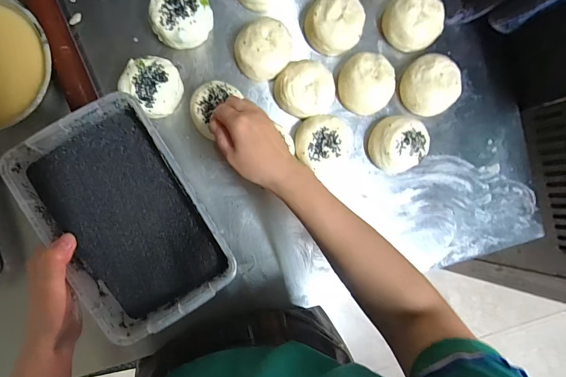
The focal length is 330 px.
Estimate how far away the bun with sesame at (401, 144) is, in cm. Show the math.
Edges: (365, 144), (430, 144)
Real span ~ 9.5 cm
Span in the image = 430 - 365 = 65 px
Distance from the camera = focal length * real span / span in the image = 330 * 9.5 / 65 = 48.2 cm
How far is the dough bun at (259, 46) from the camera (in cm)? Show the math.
Edges: (263, 16), (263, 82)
Real span ~ 9.3 cm
Span in the image = 82 - 16 = 66 px
Distance from the camera = focal length * real span / span in the image = 330 * 9.3 / 66 = 46.5 cm
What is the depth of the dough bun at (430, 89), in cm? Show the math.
Edges: (398, 87), (462, 86)
Real span ~ 9.5 cm
Span in the image = sqrt((462 - 398)**2 + (87 - 86)**2) = 64 px
Distance from the camera = focal length * real span / span in the image = 330 * 9.5 / 64 = 49.0 cm
